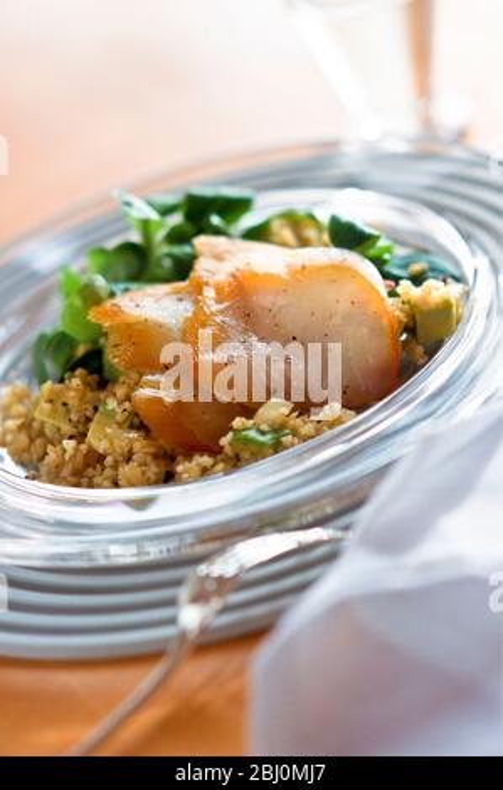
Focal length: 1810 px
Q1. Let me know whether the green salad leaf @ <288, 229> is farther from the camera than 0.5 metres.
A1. Yes.

